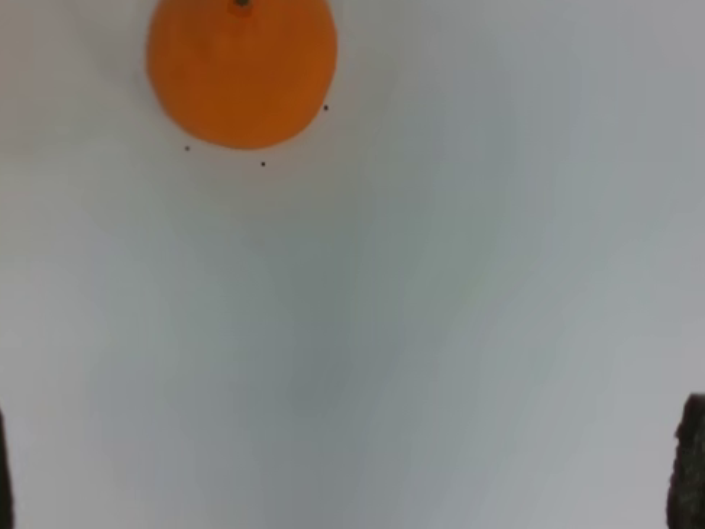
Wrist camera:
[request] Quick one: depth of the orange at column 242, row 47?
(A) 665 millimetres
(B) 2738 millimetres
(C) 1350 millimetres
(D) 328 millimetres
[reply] (D)
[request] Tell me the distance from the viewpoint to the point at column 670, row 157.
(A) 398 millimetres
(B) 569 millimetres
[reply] (A)
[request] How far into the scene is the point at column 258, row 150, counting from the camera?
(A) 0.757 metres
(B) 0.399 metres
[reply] (B)
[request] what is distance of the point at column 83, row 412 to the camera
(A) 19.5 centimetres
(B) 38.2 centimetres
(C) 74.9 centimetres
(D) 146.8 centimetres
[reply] (B)
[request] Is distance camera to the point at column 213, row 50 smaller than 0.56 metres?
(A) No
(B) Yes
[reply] (B)
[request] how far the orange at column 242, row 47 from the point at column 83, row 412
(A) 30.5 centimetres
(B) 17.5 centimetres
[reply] (B)
